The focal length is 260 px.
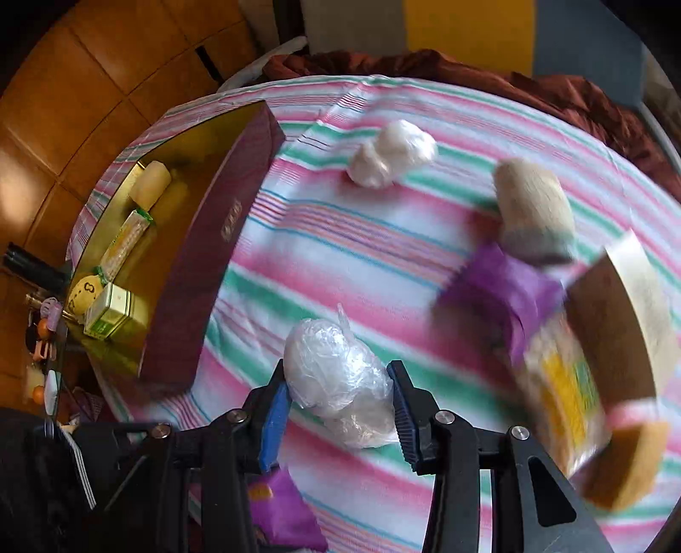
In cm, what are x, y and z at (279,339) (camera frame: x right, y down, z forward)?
(-3.7, 2.6, 16.1)

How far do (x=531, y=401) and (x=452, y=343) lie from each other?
5.9 cm

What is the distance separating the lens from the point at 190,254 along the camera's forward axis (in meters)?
0.153

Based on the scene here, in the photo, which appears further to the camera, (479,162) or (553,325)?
(479,162)

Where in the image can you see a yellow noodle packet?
(566,383)

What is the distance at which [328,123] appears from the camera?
240 millimetres

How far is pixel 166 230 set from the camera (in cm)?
25.2

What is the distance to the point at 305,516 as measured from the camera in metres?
0.107

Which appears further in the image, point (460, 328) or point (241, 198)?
point (241, 198)

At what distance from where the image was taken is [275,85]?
1.087 feet

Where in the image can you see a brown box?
[609,323]

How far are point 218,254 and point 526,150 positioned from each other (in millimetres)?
291

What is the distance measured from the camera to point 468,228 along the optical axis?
16.0 cm

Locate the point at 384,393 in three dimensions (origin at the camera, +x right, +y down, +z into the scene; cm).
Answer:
(1.7, 3.6, 9.4)

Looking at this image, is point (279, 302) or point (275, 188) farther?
point (275, 188)

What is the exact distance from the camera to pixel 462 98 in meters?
0.215

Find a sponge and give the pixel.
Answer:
(626,464)

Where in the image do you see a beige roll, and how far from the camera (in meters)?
[532, 204], 0.116 meters

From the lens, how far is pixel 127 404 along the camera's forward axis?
0.587 feet

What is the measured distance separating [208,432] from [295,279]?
121 millimetres

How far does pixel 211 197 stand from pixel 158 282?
12.6 cm
